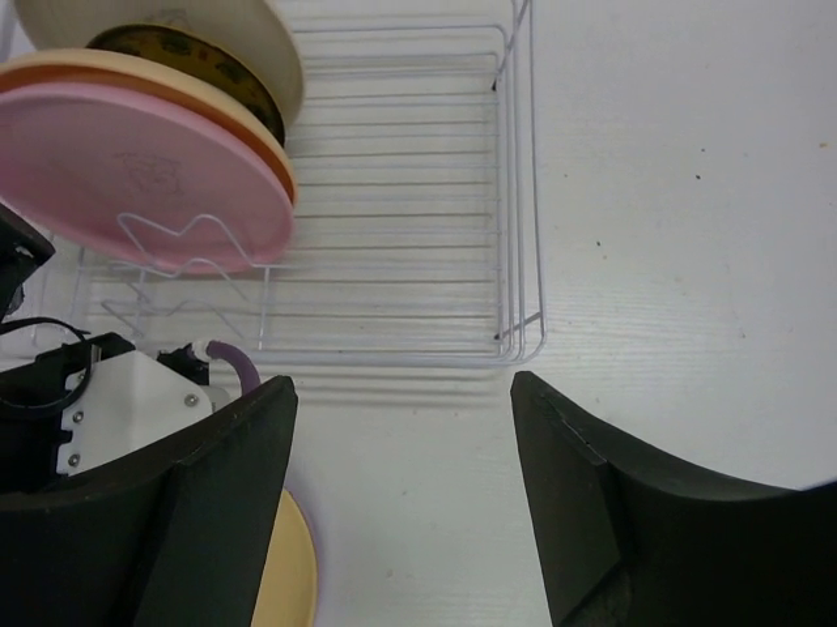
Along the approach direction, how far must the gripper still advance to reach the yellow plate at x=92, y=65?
19.3 centimeters
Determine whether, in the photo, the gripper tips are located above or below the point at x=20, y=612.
above
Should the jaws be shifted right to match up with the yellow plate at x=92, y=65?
no
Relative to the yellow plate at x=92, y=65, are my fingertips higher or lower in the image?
lower
